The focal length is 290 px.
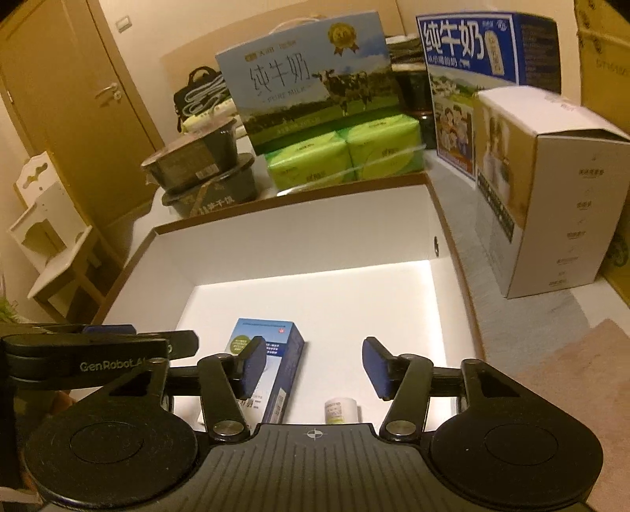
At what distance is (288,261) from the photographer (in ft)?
1.189

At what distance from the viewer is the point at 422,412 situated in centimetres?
6.2

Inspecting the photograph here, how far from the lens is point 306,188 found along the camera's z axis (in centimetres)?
45.9

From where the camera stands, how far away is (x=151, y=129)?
136.7 centimetres

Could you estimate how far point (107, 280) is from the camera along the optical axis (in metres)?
1.485

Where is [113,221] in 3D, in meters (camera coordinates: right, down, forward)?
(-1.372, -0.347, 1.653)

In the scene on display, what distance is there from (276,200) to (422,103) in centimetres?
38.3

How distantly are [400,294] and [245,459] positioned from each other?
287 mm

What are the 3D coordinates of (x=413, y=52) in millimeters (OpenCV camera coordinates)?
(412, -916, 927)

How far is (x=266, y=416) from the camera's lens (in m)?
0.221

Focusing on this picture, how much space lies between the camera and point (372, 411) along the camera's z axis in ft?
0.768

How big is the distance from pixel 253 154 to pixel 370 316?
420mm

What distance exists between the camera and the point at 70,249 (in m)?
1.057

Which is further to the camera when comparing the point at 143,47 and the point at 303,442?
the point at 143,47

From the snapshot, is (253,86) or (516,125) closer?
(516,125)

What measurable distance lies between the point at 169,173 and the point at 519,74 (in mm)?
572

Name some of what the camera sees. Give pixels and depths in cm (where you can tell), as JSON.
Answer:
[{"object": "white-brown box", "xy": [543, 204], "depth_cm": 18.1}, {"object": "carton floor", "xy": [334, 292], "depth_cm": 34.3}, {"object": "door", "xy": [70, 118]}, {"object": "small white pill bottle", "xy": [341, 410], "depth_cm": 21.9}]

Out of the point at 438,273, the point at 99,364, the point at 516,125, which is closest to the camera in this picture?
the point at 99,364
